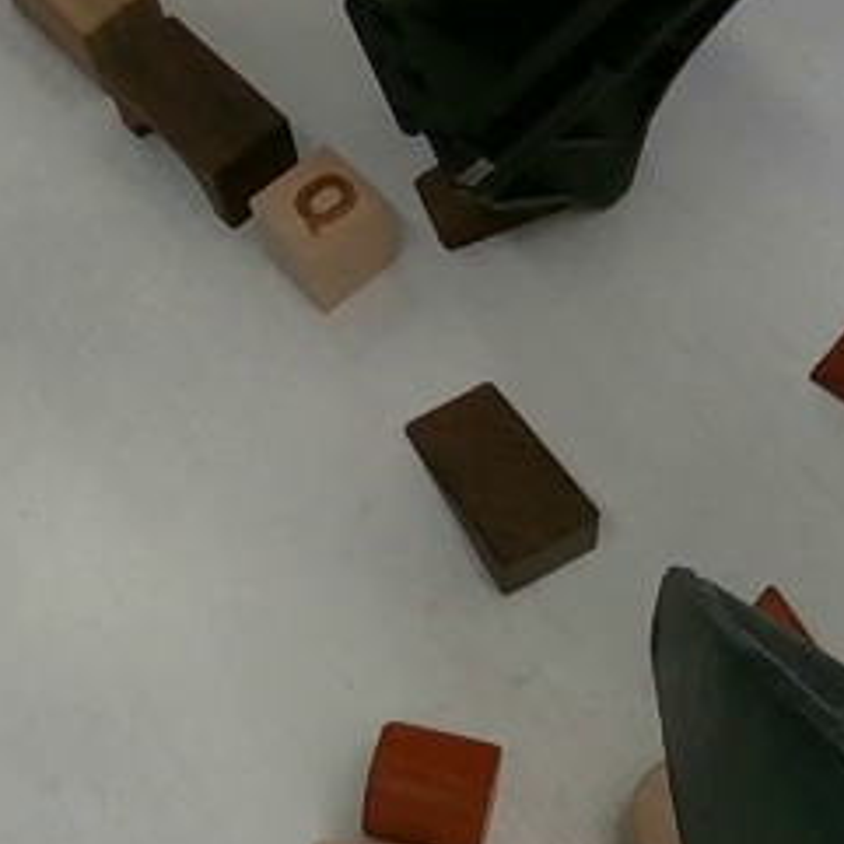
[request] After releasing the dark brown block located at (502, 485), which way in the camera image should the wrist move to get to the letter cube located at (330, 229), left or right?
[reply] left
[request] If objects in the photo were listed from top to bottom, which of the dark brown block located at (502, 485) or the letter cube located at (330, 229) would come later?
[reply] the dark brown block
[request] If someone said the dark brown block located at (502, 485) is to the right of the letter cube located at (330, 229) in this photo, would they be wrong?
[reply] no
